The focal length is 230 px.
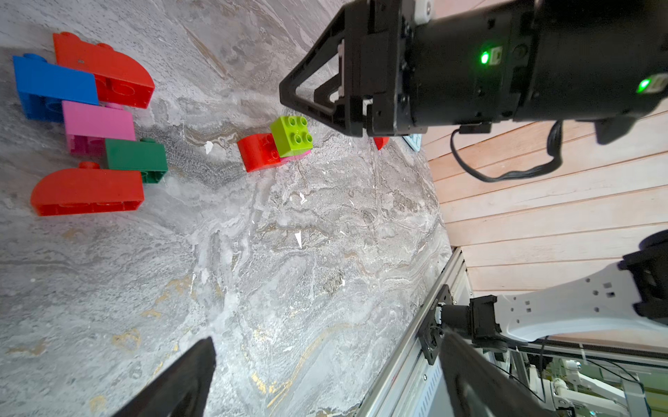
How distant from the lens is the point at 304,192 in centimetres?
29.9

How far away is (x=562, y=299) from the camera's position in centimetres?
32.9

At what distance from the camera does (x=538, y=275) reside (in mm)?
646

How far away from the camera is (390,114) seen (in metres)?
0.124

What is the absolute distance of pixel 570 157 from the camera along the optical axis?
542 mm

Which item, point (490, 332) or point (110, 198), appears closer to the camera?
point (110, 198)

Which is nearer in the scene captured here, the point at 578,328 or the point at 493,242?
the point at 578,328

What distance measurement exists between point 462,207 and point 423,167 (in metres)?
0.197

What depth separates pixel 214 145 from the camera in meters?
0.226

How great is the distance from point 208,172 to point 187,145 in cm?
2.7

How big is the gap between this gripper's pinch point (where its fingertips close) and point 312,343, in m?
0.193

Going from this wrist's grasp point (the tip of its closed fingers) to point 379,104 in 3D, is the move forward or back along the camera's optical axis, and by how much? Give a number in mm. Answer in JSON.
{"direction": "forward", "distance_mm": 29}

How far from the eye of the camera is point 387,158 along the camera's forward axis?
0.481 meters

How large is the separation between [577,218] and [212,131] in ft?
2.610

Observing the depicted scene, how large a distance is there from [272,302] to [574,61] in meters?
0.257

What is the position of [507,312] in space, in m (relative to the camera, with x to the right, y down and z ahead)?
(0.308, 0.159, 0.401)

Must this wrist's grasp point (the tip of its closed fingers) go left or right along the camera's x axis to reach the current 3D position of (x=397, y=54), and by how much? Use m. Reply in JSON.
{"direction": "right", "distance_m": 0.034}

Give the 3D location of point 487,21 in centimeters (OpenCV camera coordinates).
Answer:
(7.6, -8.5, 11.1)

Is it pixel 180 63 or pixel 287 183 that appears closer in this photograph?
pixel 180 63

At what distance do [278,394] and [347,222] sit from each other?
210mm

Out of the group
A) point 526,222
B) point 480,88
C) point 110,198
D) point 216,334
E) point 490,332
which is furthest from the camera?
point 526,222

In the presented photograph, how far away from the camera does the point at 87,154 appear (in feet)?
0.521

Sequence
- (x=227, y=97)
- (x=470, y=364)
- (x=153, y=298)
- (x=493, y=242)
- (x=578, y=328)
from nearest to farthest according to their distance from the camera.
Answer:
(x=470, y=364)
(x=153, y=298)
(x=227, y=97)
(x=578, y=328)
(x=493, y=242)

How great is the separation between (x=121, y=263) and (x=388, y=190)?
403 millimetres

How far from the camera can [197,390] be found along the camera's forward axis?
82 mm

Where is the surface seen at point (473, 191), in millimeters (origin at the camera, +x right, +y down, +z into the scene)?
(422, -59, 679)

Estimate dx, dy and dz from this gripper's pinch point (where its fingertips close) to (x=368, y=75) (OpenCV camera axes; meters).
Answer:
(0.021, -0.118, 0.028)
